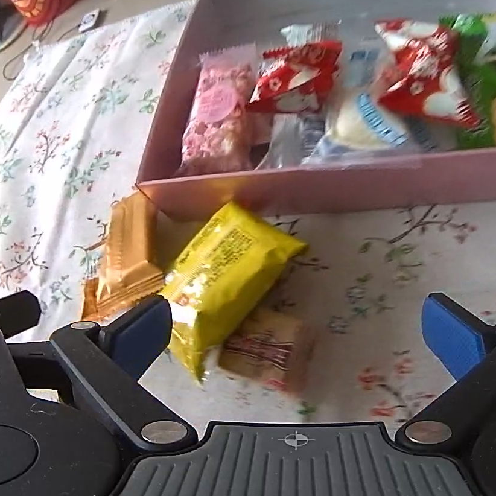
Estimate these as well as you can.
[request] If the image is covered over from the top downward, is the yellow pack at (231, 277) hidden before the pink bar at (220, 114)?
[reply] No.
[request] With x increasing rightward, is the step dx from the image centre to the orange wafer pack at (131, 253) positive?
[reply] No.
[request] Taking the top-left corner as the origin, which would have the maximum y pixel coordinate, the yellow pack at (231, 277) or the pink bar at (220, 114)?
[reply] The yellow pack.
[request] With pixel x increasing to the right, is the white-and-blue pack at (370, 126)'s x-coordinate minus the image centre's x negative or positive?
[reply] Positive.
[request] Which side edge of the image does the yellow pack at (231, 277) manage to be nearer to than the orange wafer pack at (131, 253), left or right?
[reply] Right.
